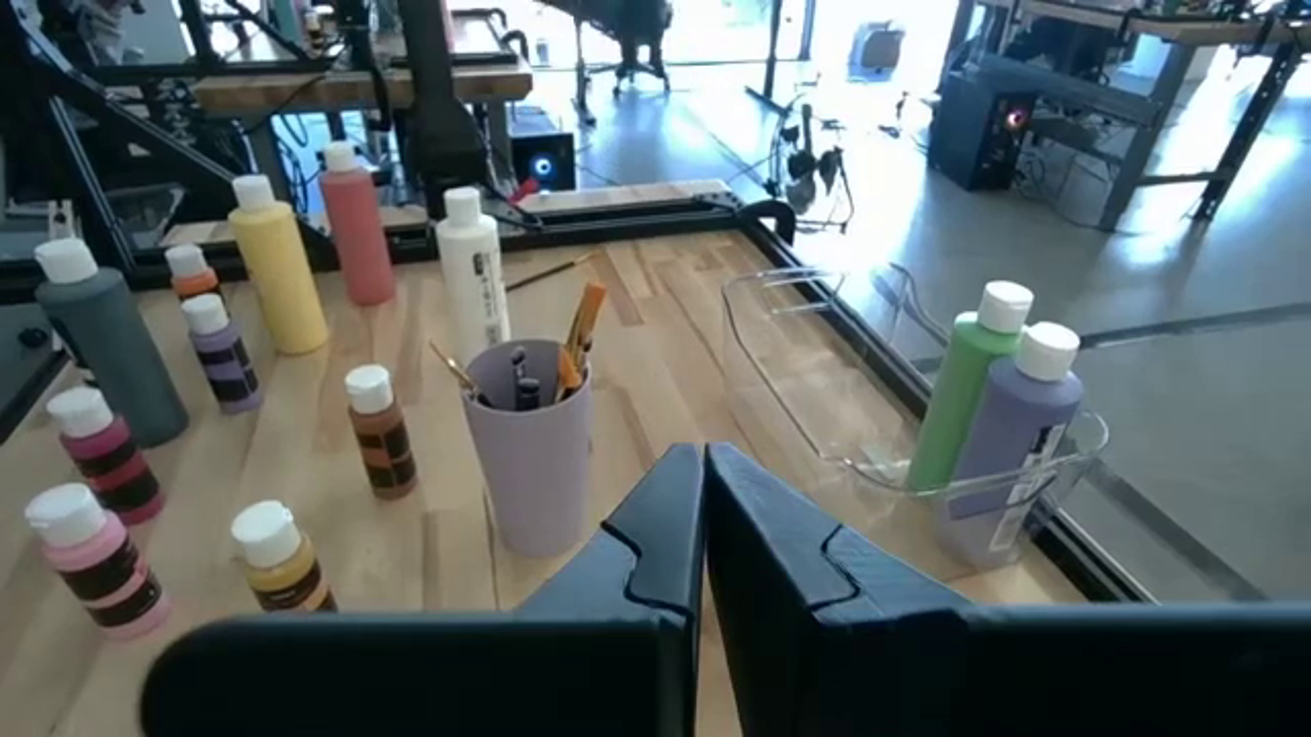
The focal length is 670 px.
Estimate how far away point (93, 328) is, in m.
0.448
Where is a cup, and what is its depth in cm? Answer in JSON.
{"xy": [529, 443], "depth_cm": 37.8}
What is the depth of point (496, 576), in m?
0.426
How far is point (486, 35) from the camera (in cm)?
193.6
